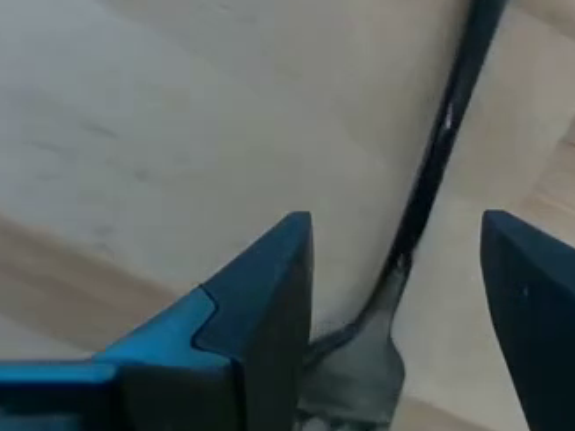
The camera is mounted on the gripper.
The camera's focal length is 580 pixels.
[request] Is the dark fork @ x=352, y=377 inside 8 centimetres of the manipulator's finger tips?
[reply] yep
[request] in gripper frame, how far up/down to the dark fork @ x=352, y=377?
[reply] down by 4.8 centimetres
